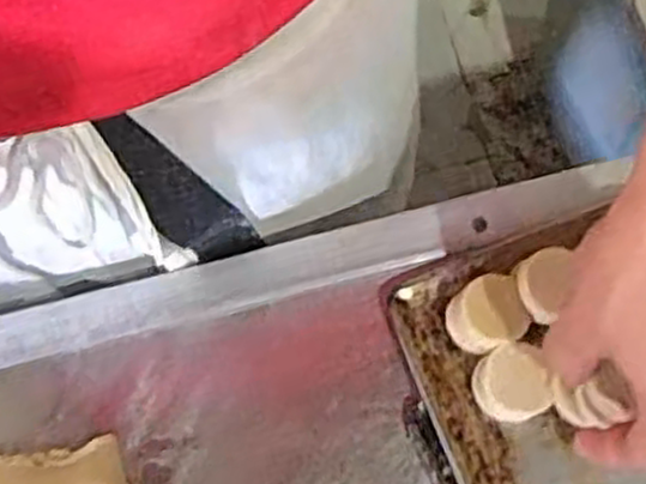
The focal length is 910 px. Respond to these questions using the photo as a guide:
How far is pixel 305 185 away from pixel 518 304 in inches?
5.23

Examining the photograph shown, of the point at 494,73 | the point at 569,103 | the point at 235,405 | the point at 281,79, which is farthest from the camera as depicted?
the point at 494,73

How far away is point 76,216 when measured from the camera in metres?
0.425

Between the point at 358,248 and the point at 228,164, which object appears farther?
the point at 358,248

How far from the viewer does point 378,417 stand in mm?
452

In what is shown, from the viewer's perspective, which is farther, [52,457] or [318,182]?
[318,182]

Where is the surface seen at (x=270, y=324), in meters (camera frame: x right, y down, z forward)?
(-0.028, 0.043, 0.476)

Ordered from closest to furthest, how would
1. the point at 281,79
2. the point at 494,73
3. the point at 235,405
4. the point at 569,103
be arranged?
1. the point at 281,79
2. the point at 235,405
3. the point at 569,103
4. the point at 494,73

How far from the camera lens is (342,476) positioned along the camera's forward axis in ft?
1.455

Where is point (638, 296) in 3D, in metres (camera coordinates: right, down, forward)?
(0.112, 0.019, 0.322)

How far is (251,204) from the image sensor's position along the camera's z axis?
0.469 meters

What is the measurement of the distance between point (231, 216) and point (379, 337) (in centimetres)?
9.8

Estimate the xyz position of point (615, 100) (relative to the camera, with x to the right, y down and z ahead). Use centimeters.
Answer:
(38.4, -18.7, 119.4)

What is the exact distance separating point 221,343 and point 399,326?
0.307 ft

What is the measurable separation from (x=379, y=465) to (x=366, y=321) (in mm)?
73

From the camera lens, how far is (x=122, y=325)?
47.0cm

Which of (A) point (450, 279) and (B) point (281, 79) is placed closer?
(B) point (281, 79)

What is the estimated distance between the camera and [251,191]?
1.506ft

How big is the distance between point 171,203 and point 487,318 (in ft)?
0.507

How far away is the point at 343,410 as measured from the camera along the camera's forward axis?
1.496 feet

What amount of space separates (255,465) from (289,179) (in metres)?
0.145

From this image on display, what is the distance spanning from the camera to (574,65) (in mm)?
1279

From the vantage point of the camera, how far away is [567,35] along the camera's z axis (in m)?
1.291
